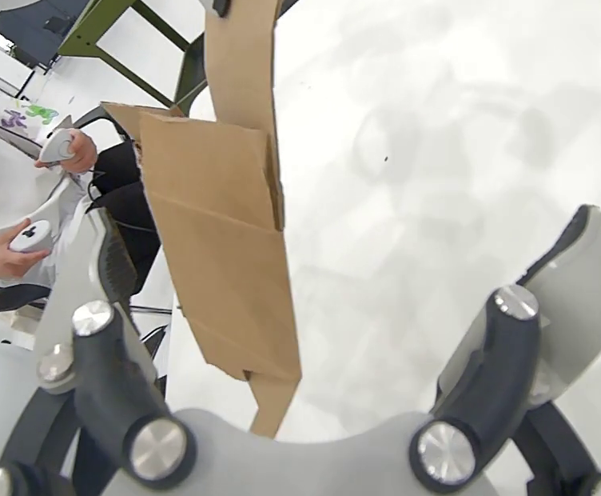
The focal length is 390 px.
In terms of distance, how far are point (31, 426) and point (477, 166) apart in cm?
27.9

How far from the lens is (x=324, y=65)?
1.433 ft

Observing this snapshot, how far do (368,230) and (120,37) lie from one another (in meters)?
3.752

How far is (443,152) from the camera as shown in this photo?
0.290m

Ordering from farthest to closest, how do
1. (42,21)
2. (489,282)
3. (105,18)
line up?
(42,21), (105,18), (489,282)

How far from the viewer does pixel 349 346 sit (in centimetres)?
29.6

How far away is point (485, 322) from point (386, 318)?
0.207 meters

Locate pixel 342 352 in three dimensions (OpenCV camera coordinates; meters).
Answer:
(0.032, 0.077, 0.299)

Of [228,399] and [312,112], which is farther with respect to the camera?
[312,112]

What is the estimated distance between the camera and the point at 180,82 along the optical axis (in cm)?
102.1

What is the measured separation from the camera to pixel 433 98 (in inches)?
12.25

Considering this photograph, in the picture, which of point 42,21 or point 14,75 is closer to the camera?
point 42,21

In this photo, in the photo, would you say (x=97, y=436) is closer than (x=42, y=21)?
Yes

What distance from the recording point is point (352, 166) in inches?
13.91

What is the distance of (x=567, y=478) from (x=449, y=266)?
19.4cm

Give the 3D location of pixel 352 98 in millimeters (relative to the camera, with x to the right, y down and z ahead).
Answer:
(54, -158, 384)

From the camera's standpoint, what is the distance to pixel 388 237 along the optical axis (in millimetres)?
302

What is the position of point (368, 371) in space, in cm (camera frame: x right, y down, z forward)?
(4.8, 8.5, 27.9)

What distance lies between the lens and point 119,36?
314.4 cm

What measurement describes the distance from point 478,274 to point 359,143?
17.3cm

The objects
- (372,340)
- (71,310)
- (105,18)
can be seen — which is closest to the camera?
(71,310)

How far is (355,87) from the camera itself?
38.6 centimetres

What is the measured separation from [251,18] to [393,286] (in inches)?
8.33
